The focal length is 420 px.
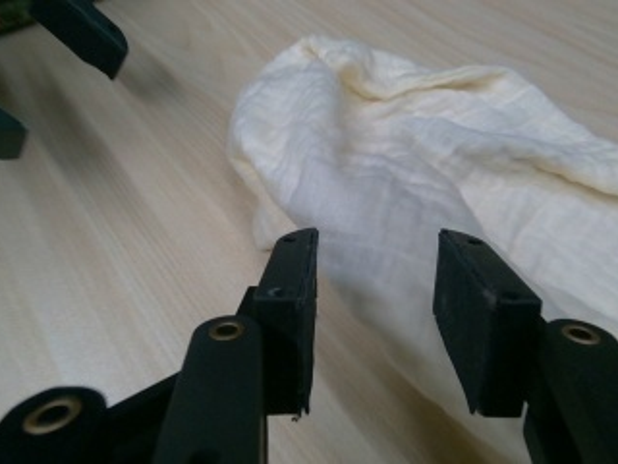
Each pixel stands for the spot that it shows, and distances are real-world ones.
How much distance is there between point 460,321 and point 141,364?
0.122m

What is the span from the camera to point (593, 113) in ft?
0.661

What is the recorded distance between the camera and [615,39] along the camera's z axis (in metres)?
0.231

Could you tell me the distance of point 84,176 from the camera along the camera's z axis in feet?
0.689

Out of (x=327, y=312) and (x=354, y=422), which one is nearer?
(x=354, y=422)

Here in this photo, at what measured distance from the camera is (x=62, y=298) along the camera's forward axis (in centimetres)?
17.4

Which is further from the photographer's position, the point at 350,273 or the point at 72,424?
the point at 350,273

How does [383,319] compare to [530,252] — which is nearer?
[383,319]

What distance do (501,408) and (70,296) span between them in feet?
0.543

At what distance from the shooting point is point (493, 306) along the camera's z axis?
6.8 cm

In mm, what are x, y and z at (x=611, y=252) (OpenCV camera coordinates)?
(121, 8, 160)

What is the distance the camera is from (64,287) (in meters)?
0.177

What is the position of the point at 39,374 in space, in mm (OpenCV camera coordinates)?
(-98, 52, 158)

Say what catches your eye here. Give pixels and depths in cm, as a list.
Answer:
- cloth (506, 182): 18.3 cm

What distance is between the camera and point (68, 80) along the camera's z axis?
0.254 metres

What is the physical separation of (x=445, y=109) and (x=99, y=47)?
0.168 m

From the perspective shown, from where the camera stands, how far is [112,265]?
0.180 metres

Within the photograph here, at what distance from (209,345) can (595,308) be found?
0.148m
